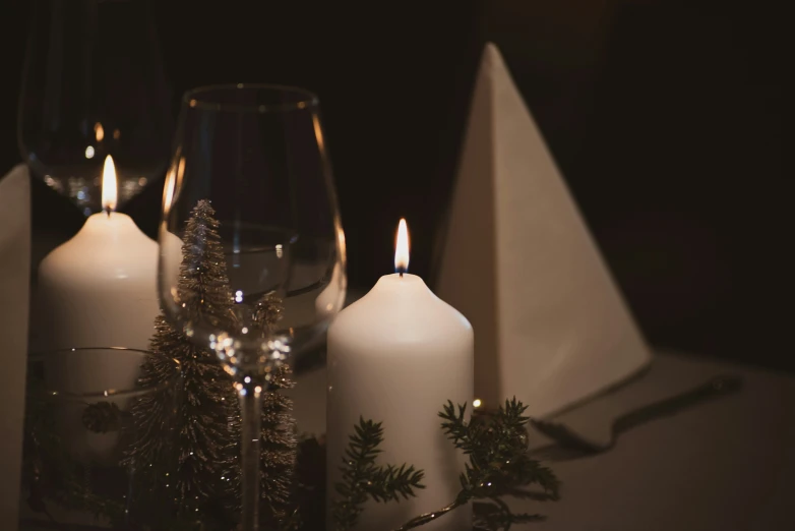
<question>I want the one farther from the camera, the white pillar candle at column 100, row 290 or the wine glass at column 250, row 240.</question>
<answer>the white pillar candle</answer>
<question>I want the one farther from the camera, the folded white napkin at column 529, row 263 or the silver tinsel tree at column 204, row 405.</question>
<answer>the folded white napkin</answer>
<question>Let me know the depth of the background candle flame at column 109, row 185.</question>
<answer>80.3cm</answer>
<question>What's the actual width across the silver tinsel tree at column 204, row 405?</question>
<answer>7.1cm</answer>
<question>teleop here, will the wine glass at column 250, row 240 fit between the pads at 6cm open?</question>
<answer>no</answer>
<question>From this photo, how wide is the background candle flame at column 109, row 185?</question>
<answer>0.8cm</answer>
